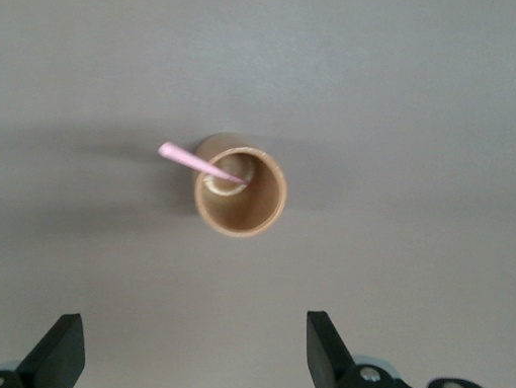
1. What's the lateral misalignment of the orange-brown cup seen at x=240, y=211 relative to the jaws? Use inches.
right by 1.3 in
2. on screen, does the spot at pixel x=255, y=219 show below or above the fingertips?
above
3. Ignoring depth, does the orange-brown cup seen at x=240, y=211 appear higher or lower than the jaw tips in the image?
higher
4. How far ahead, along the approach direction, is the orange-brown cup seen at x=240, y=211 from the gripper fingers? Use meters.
approx. 0.266 m
